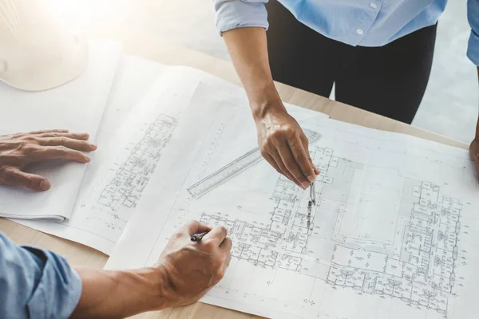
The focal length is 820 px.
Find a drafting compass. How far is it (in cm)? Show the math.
Pixel: (310, 204)
Endpoints: (308, 230), (313, 182)
Size in pixels = sqrt((313 - 308)^2 + (230 - 182)^2) = 48 px
True size: about 9.0 cm
Depth = focal length * true size / size in pixels = 820 * 9.0 / 48 = 153.8 cm
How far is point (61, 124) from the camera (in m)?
1.67
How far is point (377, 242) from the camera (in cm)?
148.4
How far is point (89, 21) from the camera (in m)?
1.89
